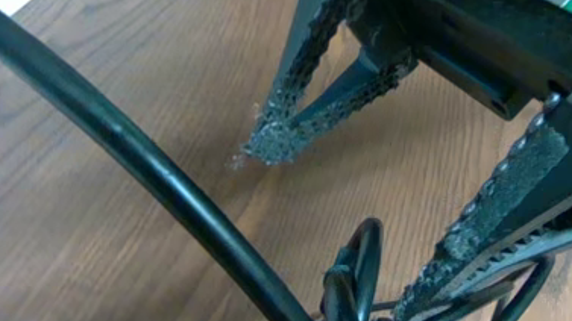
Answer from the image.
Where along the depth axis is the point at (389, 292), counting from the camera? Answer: 33.2cm
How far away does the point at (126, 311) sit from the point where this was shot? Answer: 33.7cm
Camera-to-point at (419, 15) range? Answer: 17.3cm
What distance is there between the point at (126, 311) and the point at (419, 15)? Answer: 27.0cm
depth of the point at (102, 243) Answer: 37.2cm
